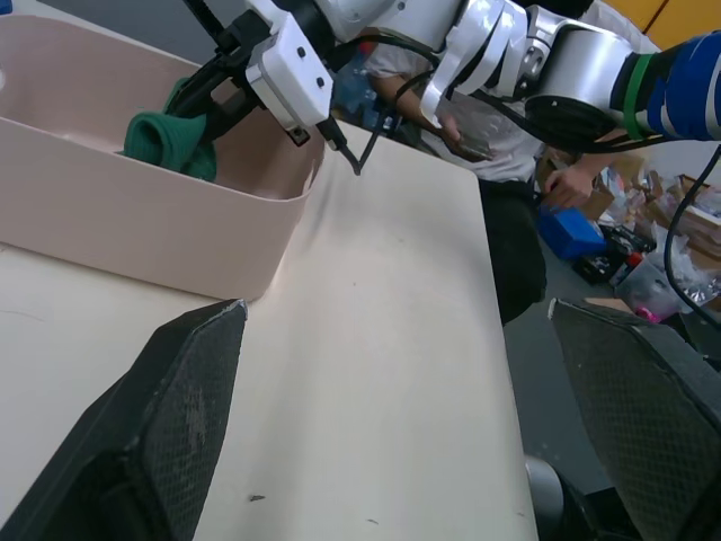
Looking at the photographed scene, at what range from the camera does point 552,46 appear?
32.5 cm

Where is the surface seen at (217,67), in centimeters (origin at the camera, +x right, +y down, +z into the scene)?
(-8.6, -12.1, 26.4)

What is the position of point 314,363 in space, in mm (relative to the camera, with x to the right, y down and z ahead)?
(-30, 62, 294)

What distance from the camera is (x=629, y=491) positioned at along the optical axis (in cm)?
7.2

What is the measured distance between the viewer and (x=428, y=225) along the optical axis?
47.6cm

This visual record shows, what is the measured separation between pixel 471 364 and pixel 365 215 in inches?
7.46

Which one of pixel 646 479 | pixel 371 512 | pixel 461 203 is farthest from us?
pixel 461 203

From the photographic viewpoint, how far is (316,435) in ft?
0.838

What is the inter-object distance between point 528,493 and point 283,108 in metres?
0.269

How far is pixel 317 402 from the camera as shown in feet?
0.891

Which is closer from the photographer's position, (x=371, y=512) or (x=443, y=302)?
(x=371, y=512)

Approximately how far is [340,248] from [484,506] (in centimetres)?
22.9

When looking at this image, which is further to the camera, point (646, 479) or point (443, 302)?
point (443, 302)

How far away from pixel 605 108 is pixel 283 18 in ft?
0.780

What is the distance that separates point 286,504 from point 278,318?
12.6cm

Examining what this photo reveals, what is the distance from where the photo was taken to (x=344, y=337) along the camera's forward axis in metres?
0.319

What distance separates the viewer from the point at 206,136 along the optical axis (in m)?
0.289

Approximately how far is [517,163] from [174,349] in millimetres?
1034

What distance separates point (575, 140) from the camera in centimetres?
35.6

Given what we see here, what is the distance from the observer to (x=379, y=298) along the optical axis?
0.361 m

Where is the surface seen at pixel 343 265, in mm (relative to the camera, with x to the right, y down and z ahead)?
(-15, -3, 380)

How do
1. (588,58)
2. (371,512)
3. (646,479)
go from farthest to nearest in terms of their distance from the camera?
(588,58) → (371,512) → (646,479)

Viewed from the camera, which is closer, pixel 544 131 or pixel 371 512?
pixel 371 512
